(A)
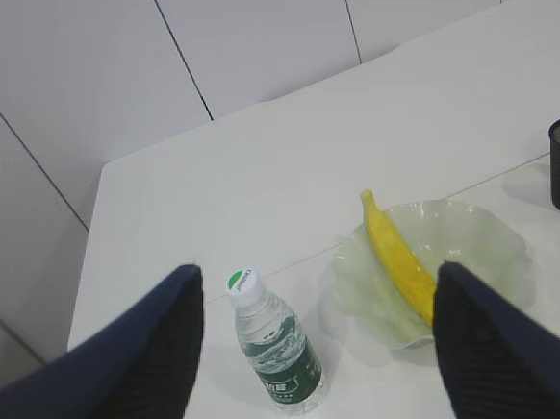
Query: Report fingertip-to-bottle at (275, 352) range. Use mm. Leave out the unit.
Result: 336
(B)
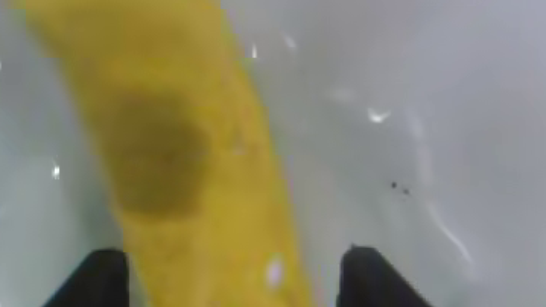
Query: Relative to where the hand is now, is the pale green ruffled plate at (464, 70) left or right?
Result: right
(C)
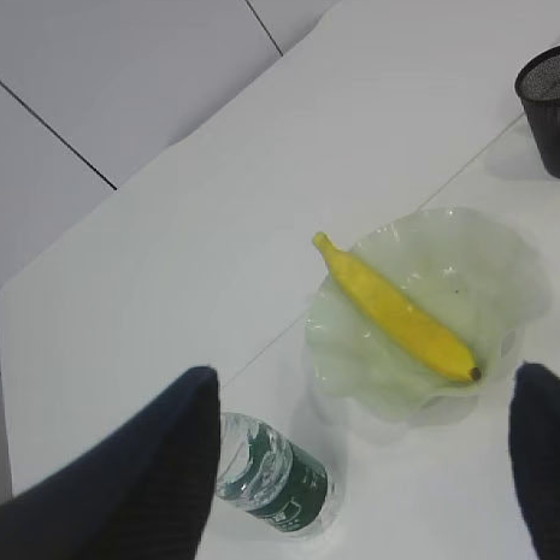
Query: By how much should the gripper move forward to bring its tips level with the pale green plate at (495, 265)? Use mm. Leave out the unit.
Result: 406
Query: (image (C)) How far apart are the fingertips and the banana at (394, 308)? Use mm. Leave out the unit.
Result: 439
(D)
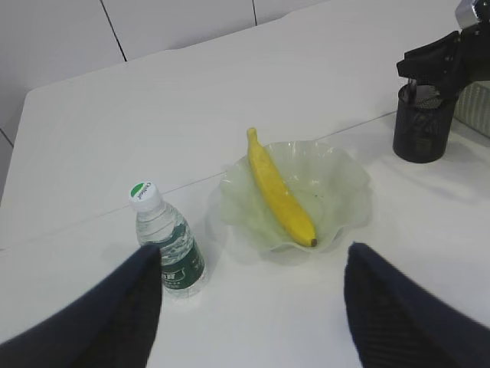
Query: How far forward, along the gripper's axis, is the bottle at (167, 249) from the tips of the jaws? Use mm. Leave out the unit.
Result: 263
